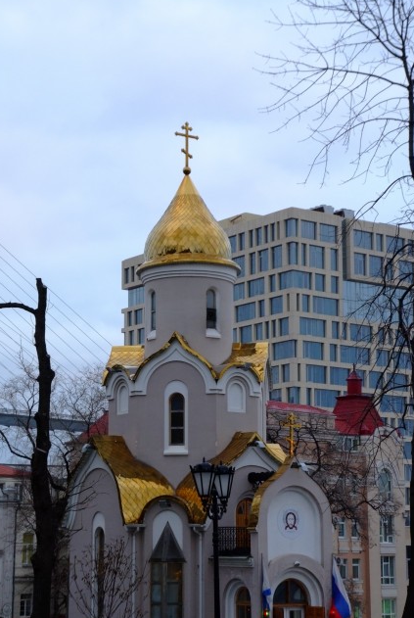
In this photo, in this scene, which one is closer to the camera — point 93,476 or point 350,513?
point 93,476

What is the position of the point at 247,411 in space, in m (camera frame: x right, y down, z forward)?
(1.10, 2.83, 28.04)

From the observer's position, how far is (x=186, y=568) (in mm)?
25781

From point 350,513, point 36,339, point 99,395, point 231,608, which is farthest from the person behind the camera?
point 99,395

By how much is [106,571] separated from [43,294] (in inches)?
325

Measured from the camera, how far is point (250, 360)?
28823 millimetres

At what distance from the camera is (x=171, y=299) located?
28.8 metres

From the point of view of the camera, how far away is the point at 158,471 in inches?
1079

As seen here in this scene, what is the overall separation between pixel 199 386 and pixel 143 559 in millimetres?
4829

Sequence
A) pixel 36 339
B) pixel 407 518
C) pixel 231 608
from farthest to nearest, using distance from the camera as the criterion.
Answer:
pixel 407 518
pixel 231 608
pixel 36 339

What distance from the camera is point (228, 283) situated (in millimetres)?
29503

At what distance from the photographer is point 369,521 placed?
47.4 meters

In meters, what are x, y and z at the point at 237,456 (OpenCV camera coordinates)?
(0.80, 3.89, 26.80)

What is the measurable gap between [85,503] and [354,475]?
34.5ft

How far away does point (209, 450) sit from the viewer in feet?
89.2

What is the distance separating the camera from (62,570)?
38.0m

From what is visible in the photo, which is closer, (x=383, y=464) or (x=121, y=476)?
(x=121, y=476)

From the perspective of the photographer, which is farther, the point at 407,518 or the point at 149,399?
the point at 407,518

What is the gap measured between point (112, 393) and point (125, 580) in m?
5.84

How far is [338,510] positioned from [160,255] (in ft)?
38.4

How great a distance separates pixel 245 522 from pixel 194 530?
5.31 ft

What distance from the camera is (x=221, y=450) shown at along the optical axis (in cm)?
2721

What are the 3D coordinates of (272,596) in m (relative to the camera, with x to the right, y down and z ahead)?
(1.62, 7.09, 25.02)
